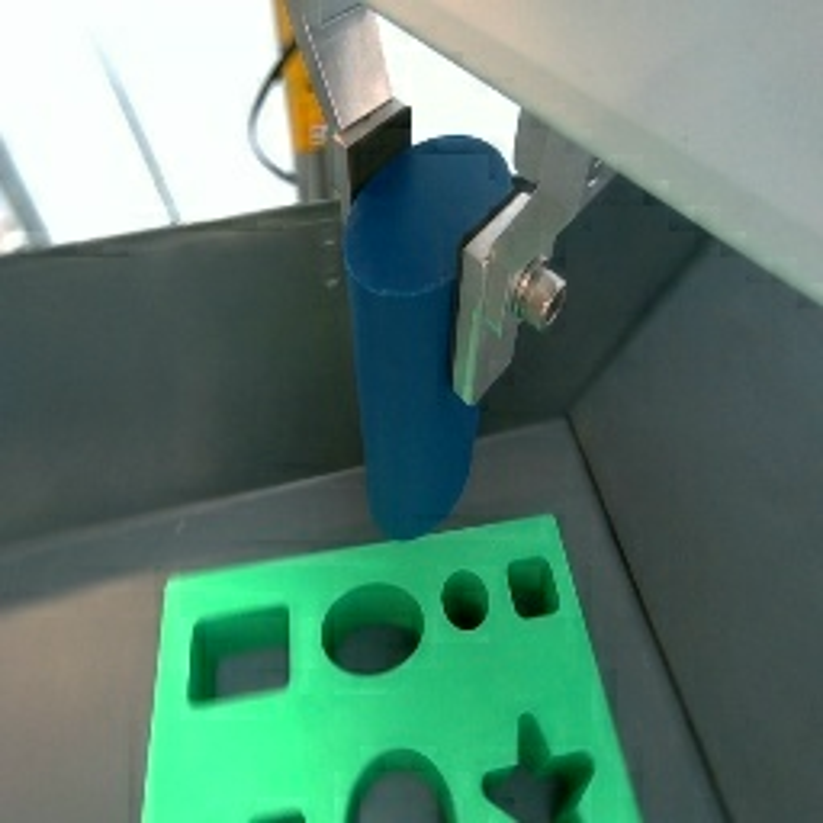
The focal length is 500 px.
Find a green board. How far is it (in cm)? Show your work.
Position in the image: (464, 663)
Opposite edges: (159, 670), (596, 670)
Span in the image = 596 - 159 = 437 px
Real span ~ 23.0 cm
Depth = focal length * real span / span in the image = 500 * 23.0 / 437 = 26.3 cm
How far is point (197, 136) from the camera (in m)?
0.339
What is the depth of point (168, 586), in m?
0.280
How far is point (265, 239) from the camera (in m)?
0.289
